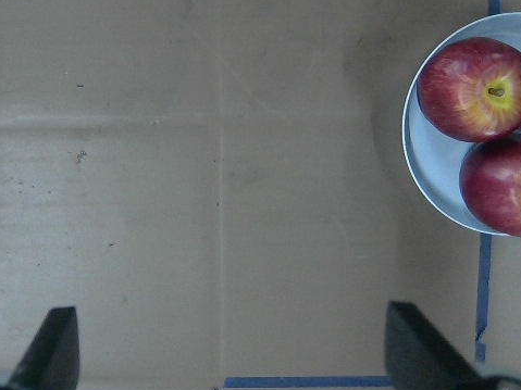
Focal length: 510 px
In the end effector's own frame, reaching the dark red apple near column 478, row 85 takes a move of 19.1 cm to the right, 7.3 cm up and 21.0 cm forward.
